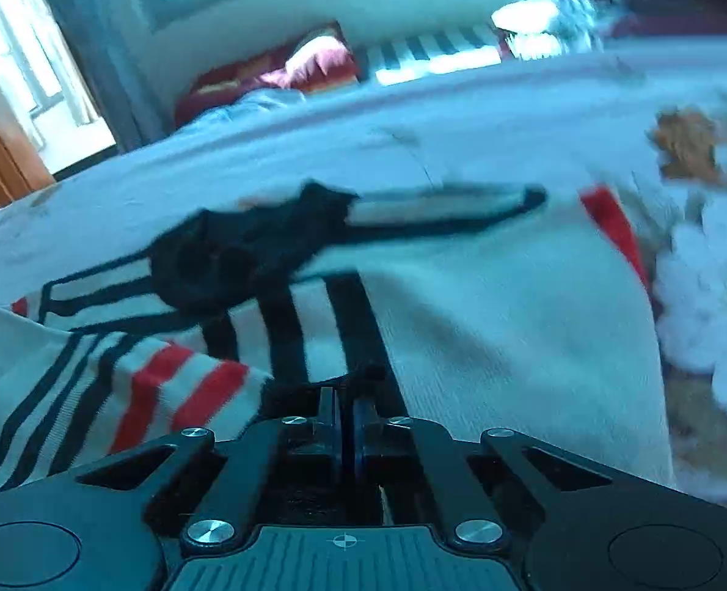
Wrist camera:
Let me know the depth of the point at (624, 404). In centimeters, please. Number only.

14.9

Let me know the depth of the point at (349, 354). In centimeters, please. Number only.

20.8

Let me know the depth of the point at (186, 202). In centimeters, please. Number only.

38.3

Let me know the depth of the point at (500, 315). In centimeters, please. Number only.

19.7

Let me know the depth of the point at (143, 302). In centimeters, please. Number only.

29.3

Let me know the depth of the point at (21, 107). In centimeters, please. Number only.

299.6

